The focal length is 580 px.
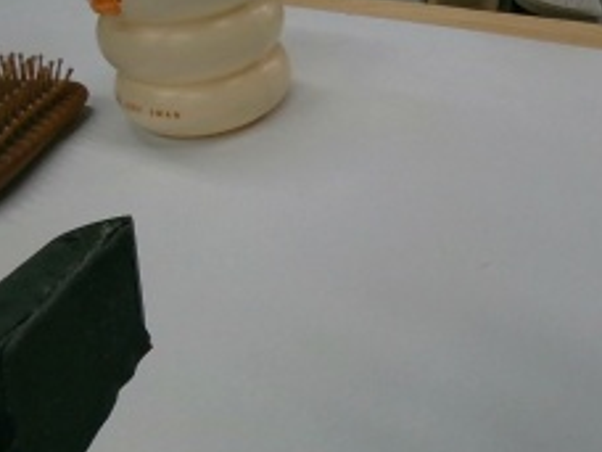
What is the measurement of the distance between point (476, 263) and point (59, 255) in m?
0.17

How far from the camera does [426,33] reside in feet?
1.32

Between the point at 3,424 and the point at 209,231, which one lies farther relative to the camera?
the point at 209,231

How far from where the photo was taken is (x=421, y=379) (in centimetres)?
18.4

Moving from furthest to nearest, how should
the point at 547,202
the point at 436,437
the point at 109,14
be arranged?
1. the point at 109,14
2. the point at 547,202
3. the point at 436,437

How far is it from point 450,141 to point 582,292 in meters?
0.11

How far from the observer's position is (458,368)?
186mm

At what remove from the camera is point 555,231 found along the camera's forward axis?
0.750 feet

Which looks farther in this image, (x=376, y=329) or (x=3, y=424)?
(x=376, y=329)

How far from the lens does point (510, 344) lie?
18.9 cm

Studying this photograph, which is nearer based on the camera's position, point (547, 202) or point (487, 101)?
point (547, 202)

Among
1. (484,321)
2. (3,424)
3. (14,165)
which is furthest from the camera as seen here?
(14,165)

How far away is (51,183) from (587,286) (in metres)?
0.26

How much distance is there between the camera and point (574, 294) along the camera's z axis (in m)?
0.20

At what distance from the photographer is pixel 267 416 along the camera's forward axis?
7.17 inches

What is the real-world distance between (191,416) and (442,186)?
14.8 cm

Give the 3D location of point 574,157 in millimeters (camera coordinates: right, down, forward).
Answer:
(131, -33, 266)

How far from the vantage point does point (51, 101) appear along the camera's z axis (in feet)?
1.08

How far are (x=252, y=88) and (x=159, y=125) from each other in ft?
0.17

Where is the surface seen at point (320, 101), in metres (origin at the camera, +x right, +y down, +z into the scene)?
(0.012, -0.074, 0.340)

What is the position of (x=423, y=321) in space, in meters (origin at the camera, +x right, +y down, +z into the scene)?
(0.044, 0.034, 0.202)

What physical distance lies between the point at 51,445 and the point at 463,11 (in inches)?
19.31

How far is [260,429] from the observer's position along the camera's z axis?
0.586ft
